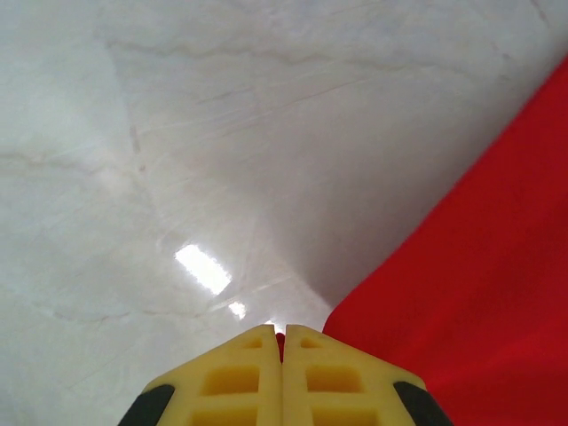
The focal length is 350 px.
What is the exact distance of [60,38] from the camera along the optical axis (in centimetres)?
12.8

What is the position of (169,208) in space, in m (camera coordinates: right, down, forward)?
(-0.042, -0.002, 0.134)

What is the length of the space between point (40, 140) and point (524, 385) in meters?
0.20

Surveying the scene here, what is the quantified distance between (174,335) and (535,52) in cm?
16.4

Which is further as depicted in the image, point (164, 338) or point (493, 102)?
point (164, 338)

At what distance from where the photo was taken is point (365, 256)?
0.13 m

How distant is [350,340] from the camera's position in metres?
0.13

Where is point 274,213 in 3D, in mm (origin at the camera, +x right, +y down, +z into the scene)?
(-2, 0, 129)

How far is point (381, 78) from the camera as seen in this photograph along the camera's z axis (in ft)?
0.38

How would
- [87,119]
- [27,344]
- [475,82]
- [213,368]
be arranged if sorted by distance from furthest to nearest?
[27,344]
[87,119]
[475,82]
[213,368]

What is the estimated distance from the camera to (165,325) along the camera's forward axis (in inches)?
5.65

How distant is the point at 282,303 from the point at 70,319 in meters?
0.09

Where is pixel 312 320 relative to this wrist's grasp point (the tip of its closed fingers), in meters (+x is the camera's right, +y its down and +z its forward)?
(0.012, 0.006, 0.041)

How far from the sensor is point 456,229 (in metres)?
0.12

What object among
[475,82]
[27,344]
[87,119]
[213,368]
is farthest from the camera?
[27,344]

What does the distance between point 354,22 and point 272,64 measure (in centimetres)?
3.0

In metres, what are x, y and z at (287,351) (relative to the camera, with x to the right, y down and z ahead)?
(0.002, 0.030, 0.075)

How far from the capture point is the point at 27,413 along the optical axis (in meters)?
0.16

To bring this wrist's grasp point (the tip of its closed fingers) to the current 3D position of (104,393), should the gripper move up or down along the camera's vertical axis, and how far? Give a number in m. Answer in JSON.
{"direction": "down", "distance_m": 0.045}

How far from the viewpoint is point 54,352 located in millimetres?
154

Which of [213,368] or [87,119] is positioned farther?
[87,119]

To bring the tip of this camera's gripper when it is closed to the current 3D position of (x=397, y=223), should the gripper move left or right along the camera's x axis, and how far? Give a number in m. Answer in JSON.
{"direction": "right", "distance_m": 0.041}

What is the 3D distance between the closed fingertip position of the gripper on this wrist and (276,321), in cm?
4.4

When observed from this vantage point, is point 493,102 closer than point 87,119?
Yes

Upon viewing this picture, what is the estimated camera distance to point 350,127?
12.0 centimetres

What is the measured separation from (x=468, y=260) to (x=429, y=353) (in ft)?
0.12

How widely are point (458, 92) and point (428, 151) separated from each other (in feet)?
0.07
